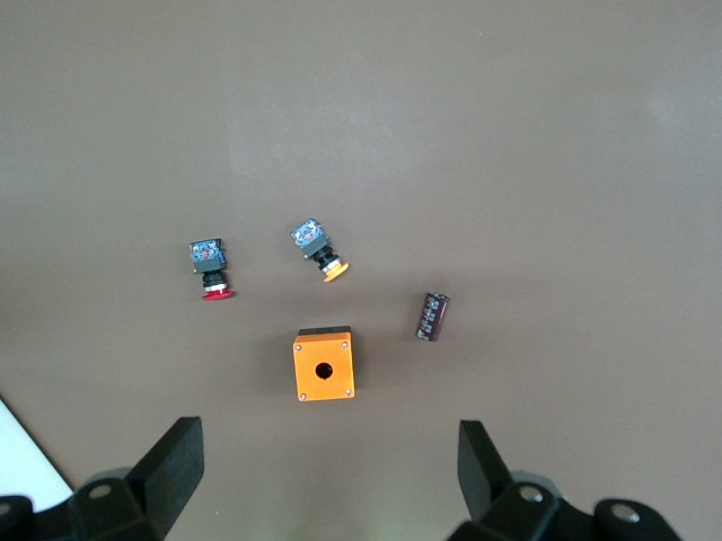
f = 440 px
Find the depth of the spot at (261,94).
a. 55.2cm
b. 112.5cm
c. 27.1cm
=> a. 55.2cm
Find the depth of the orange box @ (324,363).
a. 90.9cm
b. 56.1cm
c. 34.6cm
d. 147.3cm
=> b. 56.1cm
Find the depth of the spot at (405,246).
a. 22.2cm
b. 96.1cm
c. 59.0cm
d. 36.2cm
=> c. 59.0cm
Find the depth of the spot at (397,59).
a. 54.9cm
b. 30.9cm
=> a. 54.9cm
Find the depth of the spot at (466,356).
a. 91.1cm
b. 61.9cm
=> b. 61.9cm
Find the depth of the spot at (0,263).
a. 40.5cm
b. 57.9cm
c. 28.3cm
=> b. 57.9cm
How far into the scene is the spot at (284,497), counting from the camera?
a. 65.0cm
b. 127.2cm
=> a. 65.0cm
